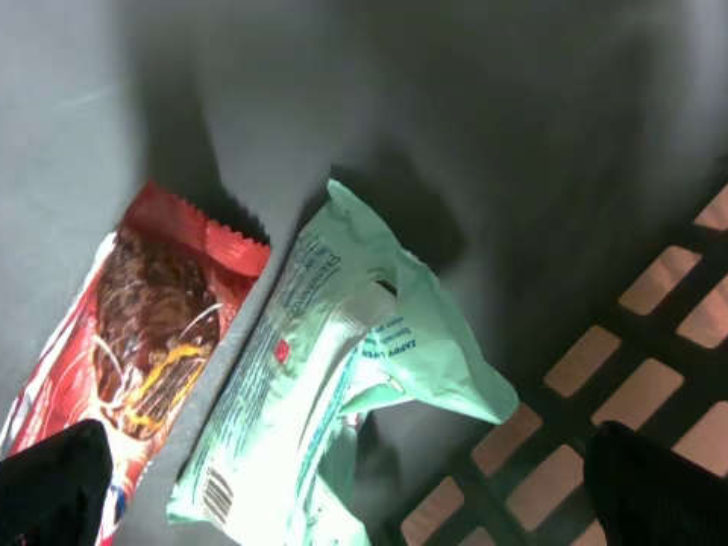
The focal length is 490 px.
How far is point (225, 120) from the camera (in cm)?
14.8
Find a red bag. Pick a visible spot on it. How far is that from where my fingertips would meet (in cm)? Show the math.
Where the fingertips would meet: at (341, 448), depth ≈ 9.5 cm
Red bag: at (176, 270), depth ≈ 13.3 cm
Ahead = object depth − fingertip depth = 13.3 − 9.5 = 3.8 cm
Right of the fingertips ≈ -4.5 cm
Down from the fingertips ≈ -3.5 cm
Distance = √(ahead² + right² + down²) = √(3.8² + (-4.5)² + (-3.5)²) = 6.9 cm
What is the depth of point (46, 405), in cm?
14.3
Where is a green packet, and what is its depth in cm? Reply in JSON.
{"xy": [358, 349], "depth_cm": 12.0}
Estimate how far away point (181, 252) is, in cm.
13.5
